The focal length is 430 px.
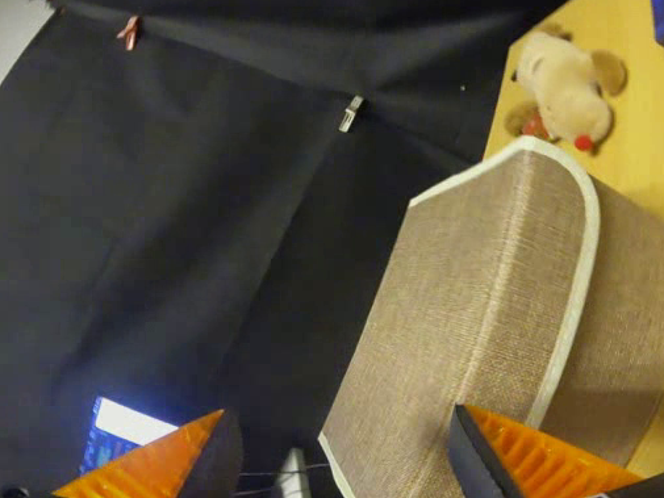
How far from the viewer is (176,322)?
1.009 metres

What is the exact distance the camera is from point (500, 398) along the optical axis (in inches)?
6.94

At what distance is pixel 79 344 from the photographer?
972 millimetres

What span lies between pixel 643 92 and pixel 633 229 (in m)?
0.267

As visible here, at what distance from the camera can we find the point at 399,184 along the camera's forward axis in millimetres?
1039

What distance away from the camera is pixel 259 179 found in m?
1.052

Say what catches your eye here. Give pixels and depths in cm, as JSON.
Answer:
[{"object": "small plush dog", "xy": [571, 90], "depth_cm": 40.6}, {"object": "beige woven storage box", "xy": [492, 333], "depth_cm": 18.0}]

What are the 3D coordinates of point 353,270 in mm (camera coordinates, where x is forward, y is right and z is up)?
(1023, 50, -57)

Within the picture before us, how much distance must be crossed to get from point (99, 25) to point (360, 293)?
122.1 cm

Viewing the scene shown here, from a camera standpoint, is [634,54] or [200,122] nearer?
[634,54]

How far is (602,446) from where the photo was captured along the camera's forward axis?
0.671 feet

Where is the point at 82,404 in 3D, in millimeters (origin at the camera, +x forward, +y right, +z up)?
(957, -679, -481)

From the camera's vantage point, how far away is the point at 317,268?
1.025m

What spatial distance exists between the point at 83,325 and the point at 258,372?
48.2cm

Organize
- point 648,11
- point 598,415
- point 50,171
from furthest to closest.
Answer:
point 50,171, point 648,11, point 598,415

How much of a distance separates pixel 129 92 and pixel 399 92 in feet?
2.407

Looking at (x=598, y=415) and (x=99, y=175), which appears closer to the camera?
(x=598, y=415)

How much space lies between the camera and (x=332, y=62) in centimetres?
99.2
